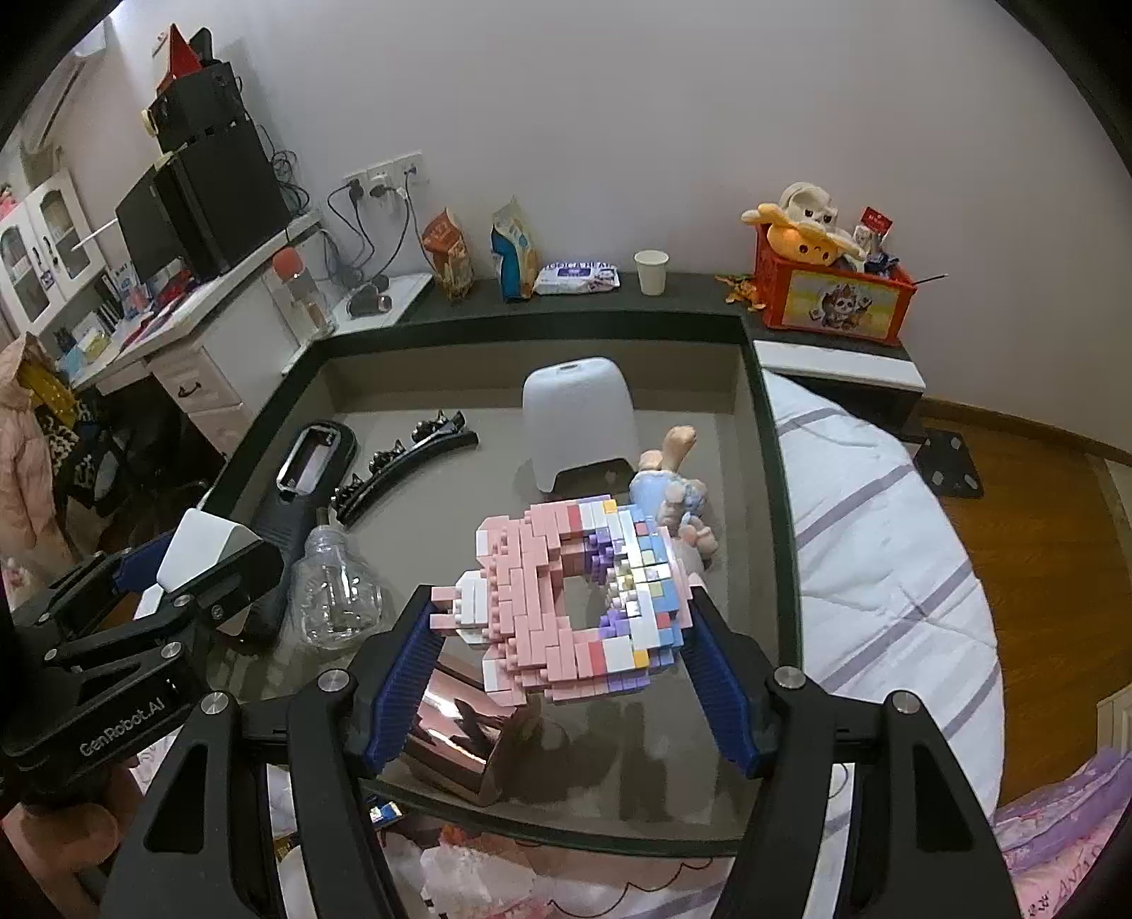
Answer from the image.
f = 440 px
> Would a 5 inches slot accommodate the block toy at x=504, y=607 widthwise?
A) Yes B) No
A
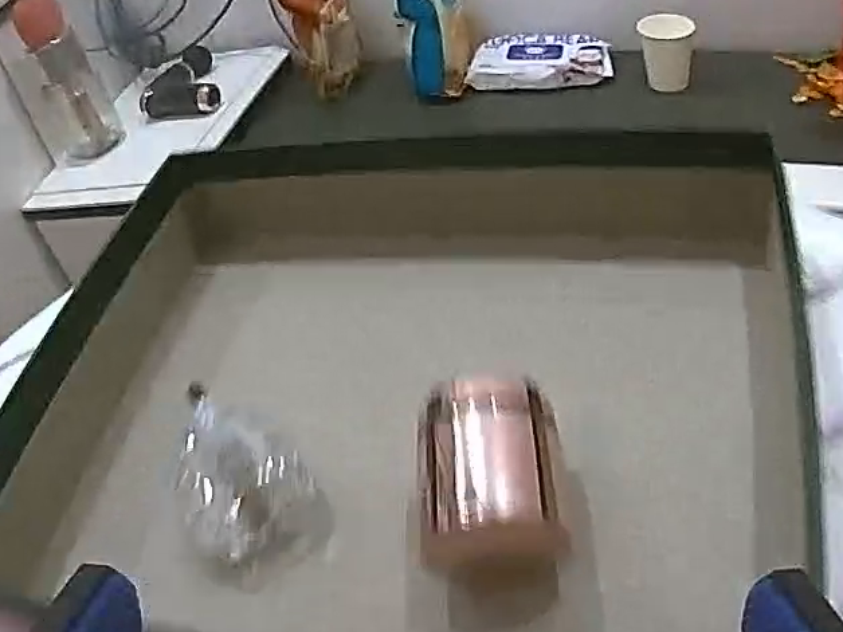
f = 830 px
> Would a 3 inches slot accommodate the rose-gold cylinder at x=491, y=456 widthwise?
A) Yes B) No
A
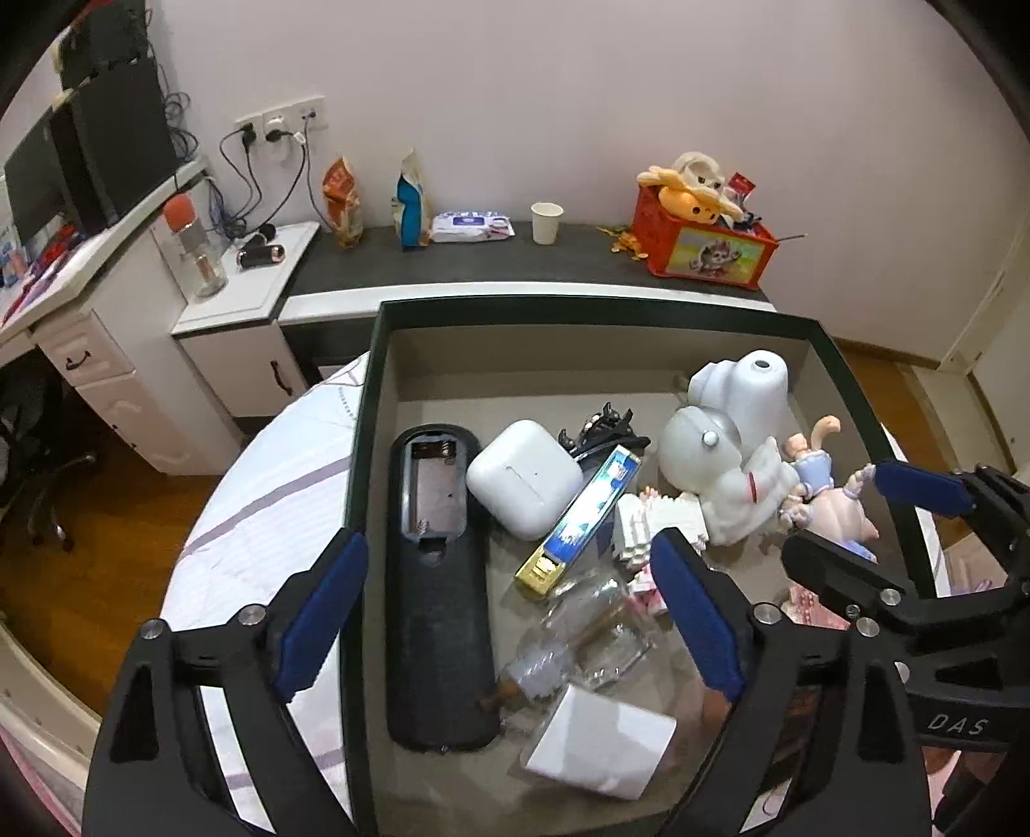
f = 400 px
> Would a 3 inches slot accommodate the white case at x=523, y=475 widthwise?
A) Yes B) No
A
